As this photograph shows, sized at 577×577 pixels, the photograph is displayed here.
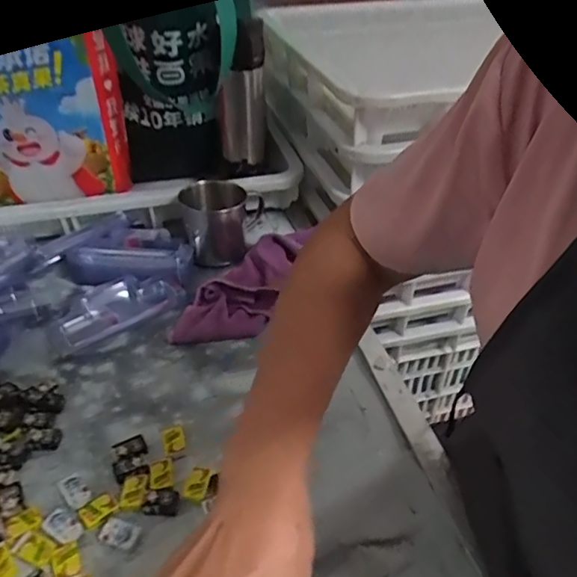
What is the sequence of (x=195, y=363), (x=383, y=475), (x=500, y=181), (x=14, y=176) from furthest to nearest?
(x=14, y=176)
(x=195, y=363)
(x=383, y=475)
(x=500, y=181)

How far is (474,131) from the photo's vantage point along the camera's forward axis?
0.287 meters

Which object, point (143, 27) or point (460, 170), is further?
point (143, 27)

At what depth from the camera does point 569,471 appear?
23.8cm

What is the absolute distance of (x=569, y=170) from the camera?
24.7cm

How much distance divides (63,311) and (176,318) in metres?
0.131

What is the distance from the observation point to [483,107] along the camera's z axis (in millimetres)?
280

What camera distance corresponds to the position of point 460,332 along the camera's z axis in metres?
0.801

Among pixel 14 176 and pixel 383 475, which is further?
pixel 14 176

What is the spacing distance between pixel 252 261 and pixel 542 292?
0.381 meters

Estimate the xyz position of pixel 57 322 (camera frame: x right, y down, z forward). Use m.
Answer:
(-0.247, 0.036, 0.553)

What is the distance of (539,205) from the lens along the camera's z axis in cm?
26.3

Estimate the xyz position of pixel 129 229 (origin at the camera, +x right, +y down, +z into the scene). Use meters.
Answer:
(-0.202, -0.076, 0.656)

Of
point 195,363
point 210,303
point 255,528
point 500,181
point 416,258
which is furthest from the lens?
point 210,303

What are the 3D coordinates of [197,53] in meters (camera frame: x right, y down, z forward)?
(-0.106, -0.274, 0.600)

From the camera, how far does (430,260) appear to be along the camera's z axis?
34.4cm

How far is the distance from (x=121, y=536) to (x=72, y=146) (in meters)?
0.446

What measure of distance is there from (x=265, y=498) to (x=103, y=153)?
1.601ft

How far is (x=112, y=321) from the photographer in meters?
0.560

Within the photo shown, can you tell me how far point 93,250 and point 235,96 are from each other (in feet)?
0.822

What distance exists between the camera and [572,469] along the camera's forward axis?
237 mm

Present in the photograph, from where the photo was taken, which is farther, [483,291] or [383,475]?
[383,475]

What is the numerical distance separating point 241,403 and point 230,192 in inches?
10.43
